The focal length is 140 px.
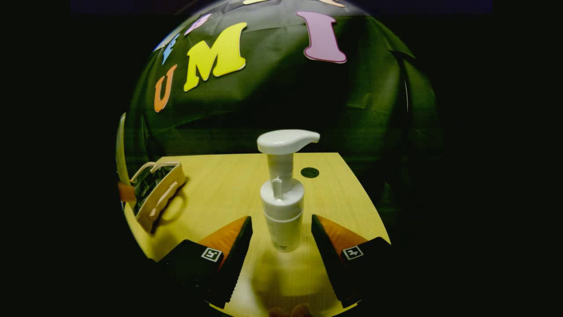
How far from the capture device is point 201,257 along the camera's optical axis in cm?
6.8

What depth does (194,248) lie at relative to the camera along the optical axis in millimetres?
75

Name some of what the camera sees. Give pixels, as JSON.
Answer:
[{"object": "white pump bottle", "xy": [282, 198]}]

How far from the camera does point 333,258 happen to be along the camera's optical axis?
80 millimetres

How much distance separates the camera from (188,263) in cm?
5.8

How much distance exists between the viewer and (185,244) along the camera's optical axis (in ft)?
0.257

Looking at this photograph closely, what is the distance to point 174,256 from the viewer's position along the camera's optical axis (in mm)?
61

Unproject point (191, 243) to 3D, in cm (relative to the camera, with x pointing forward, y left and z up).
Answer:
(8.1, 6.6, -6.1)

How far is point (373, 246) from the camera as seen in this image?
0.074 m

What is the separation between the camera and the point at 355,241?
9.2 centimetres
